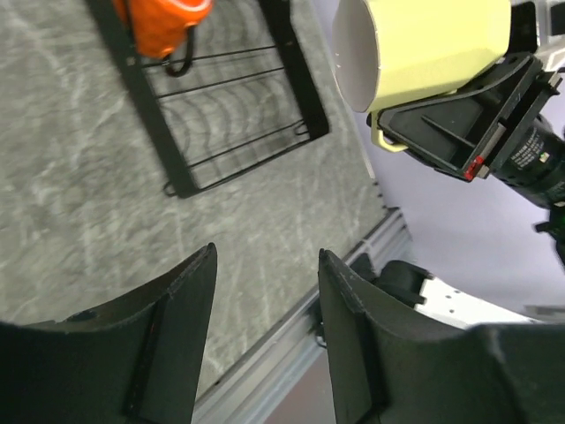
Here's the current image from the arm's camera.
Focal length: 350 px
What's the depth of the spot at <85, 135> in this frame? Tell me briefly.
Depth: 37.0 cm.
In terms of distance to the camera, which is greater: the spot at <511, 109> or the spot at <448, 209>? Answer in a sentence.
I think the spot at <448, 209>.
i need the depth for the spot at <521, 39>
Tell me briefly.
Maybe 28.8 cm.
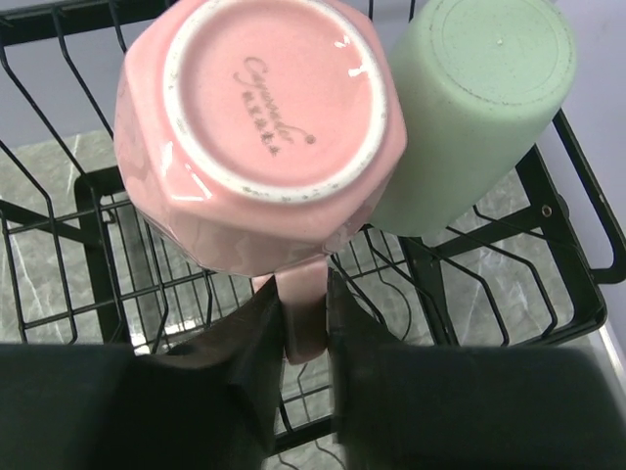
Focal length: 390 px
What's the depth of the spot at <316, 309> in this frame? Tell me briefly.
Depth: 12.5 cm.
In terms of distance to the camera, which is greater: the spot at <345, 291> or the spot at <485, 251>? Answer in a sentence.
I think the spot at <485, 251>.
i need the depth for the spot at <577, 212>
Tell me briefly.
Maybe 44.9 cm.
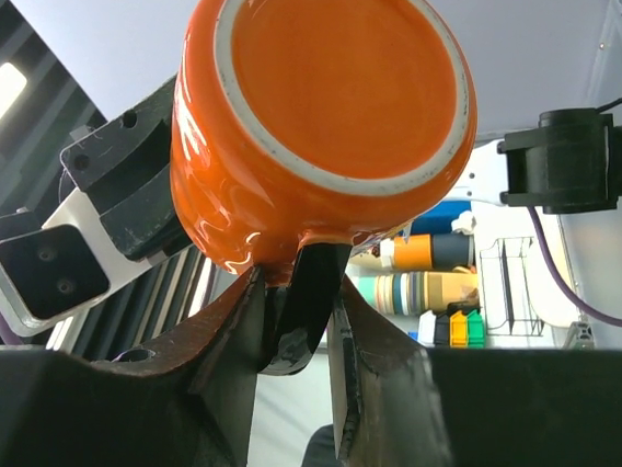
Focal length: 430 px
What's the depth of the spot at <432, 325> in this frame? Tell me briefly.
Depth: 246.6 cm.
In terms of distance to the camera, which is greater: the spot at <608, 16> or the spot at <290, 419>? Answer in a sentence.
I think the spot at <290, 419>.
i need the depth for the spot at <160, 289>
Tell me briefly.
Maybe 259.7 cm.
